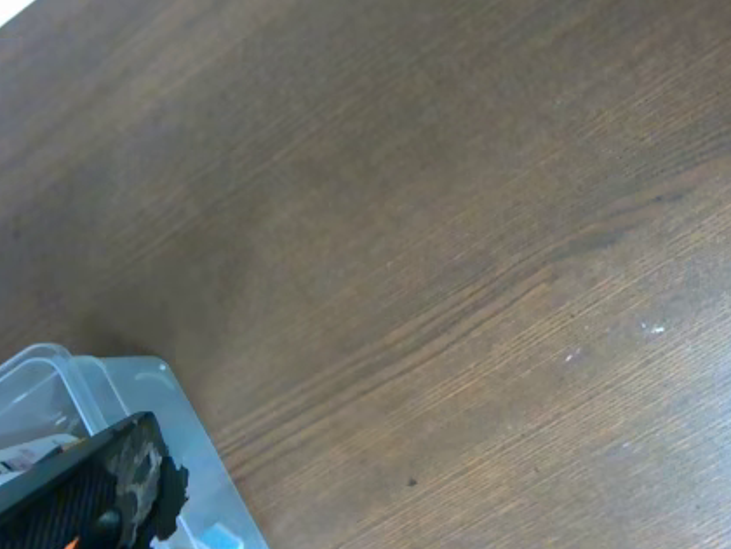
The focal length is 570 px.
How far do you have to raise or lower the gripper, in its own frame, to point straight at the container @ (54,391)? Down 0.146 metres.
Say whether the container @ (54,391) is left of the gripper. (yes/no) Yes.
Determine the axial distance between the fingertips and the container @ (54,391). 0.188 metres.
